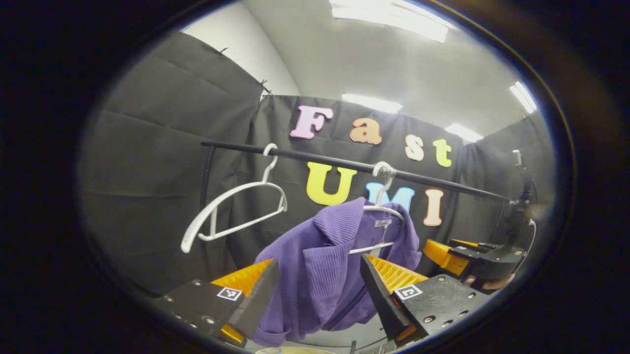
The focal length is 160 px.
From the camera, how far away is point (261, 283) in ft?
0.282

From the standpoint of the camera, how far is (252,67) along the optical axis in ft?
4.479

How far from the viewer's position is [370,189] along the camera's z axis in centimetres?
108.4

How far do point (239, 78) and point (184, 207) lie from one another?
1.232 m

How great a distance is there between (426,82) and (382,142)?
2.453 metres

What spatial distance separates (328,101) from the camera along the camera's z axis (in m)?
1.313

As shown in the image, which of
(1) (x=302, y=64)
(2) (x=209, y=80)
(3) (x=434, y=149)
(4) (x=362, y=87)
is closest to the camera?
(2) (x=209, y=80)

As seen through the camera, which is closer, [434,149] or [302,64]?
[434,149]

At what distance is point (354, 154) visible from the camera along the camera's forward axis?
1191mm

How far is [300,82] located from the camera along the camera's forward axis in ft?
10.201

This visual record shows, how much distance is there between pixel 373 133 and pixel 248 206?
119.0 centimetres

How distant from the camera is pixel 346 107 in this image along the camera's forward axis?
1291 millimetres

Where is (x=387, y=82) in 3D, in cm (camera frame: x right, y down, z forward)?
(148.9, -224.9, 240.4)

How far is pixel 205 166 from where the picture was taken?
404 millimetres

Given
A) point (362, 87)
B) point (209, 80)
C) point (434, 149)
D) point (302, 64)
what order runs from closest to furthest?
point (209, 80), point (434, 149), point (302, 64), point (362, 87)

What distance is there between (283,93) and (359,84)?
1670 millimetres

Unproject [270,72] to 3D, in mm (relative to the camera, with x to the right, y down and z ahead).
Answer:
(-699, -1906, 1863)

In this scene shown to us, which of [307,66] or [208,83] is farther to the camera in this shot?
[307,66]

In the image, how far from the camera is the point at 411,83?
6.897 ft

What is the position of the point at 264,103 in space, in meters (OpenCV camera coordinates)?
(-0.493, -0.833, 1.309)

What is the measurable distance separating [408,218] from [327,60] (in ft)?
10.491

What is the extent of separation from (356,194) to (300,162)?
48.3cm
